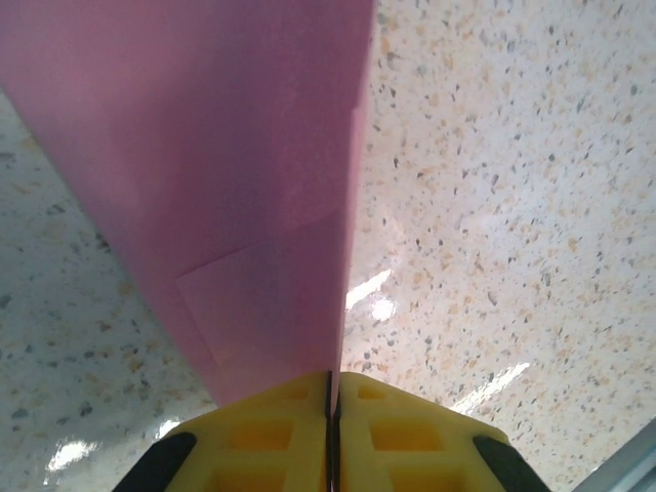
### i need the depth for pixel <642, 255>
That's 0.165 meters.

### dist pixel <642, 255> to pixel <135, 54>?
I'd say 0.196 meters.

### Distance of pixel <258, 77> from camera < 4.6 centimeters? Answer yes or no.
no

